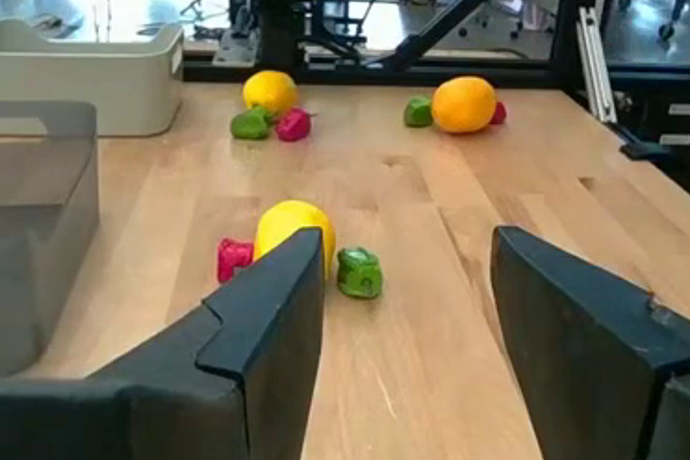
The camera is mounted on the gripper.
To start with the leftmost of the two items in the image, which should the arm pick up, the orange fruit at (464, 97) or the yellow lemon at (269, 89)?
Answer: The yellow lemon.
If I put my fingers on the left side of the yellow lemon, from the camera's view, are they between the yellow lemon and the orange fruit at (464, 97)?
Answer: No.
